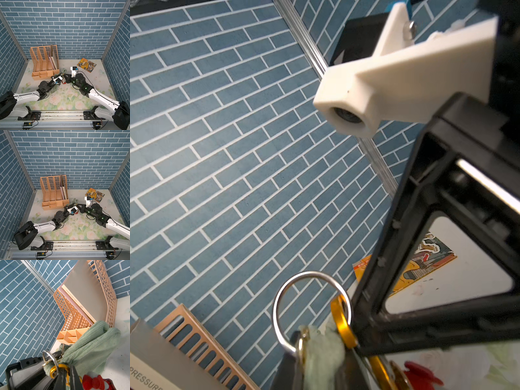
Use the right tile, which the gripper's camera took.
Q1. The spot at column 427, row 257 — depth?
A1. roughly 20.4 inches

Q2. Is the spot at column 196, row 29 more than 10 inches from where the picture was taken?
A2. yes

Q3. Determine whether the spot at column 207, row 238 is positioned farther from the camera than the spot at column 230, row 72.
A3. no

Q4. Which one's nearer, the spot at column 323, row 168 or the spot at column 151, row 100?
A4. the spot at column 151, row 100

